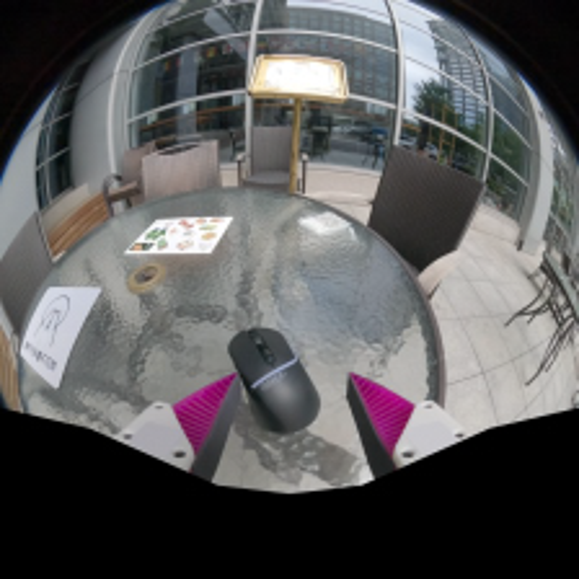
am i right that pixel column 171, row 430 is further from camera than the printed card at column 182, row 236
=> no
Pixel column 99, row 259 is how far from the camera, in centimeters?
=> Depth: 36.7 centimeters.
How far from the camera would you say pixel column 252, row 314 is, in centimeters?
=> 28.2 centimeters from the camera.
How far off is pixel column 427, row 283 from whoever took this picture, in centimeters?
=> 48.9 centimeters.
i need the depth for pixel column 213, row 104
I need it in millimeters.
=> It's about 2036 millimeters away.
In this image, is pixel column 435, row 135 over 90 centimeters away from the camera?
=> yes
